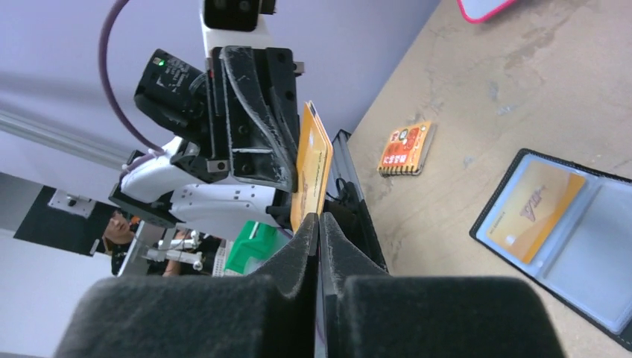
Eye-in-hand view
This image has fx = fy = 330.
How long is the orange-gold card at (x=547, y=188) in actual size?
Probably 8.6 centimeters.
Does the orange-gold card at (x=547, y=188) measure wider than 2.1 centimeters across?
Yep
i need the depth for the card holder
Close to 26.8 centimeters.
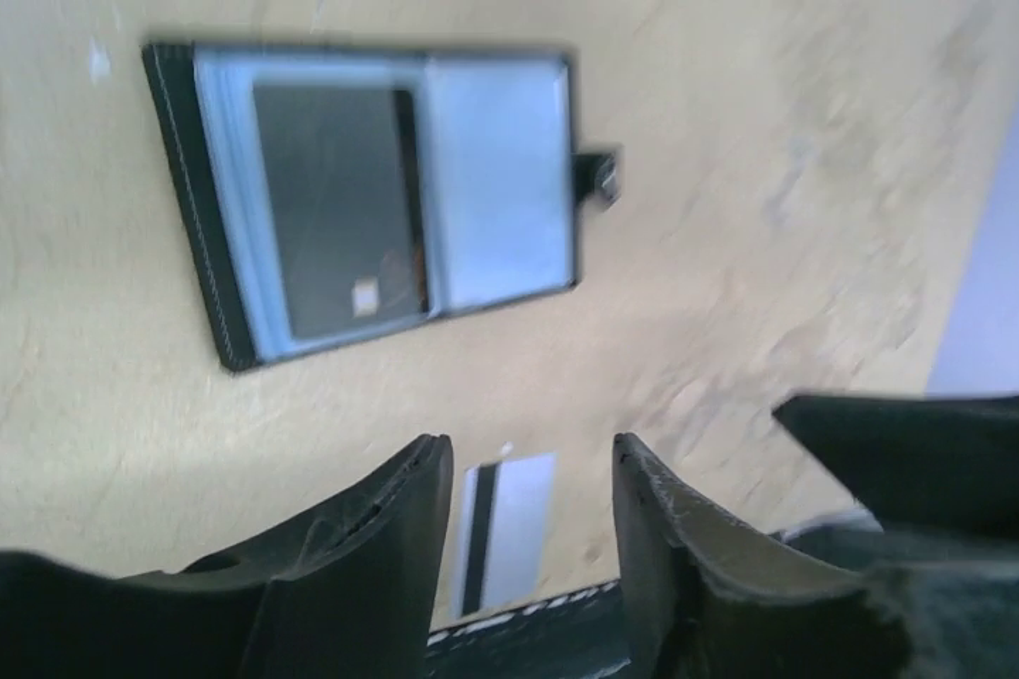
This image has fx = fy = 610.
How long is the card holder at (x=384, y=176) in actual size?
Probably 15.2 centimeters.
Does the card holder at (x=384, y=176) measure wider than 20 centimeters across?
Nope
i need the depth for the card holder at (x=384, y=176)
Close to 21.6 centimeters.
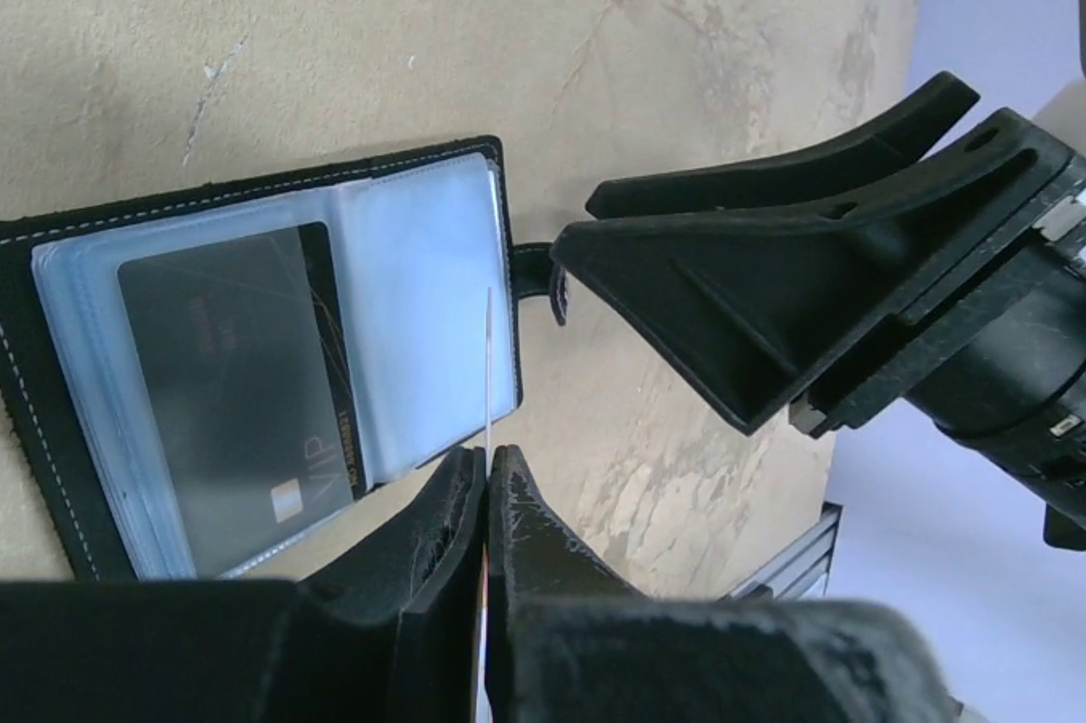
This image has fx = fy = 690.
Does the dark card measure wider than 3 centimeters across?
Yep
i need the depth for the dark card
Close to 17.0 centimeters.
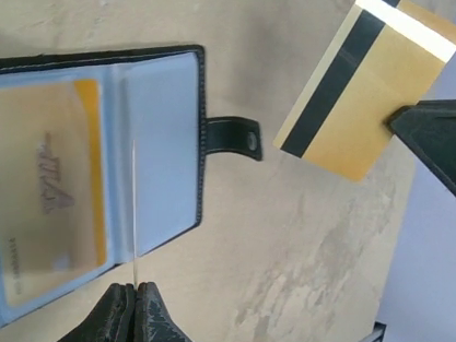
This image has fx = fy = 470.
Does the orange-gold credit card at (x=393, y=46) measure wider than 3 centimeters across?
Yep
i need the depth for the card holder
Close to 17.4 centimeters.
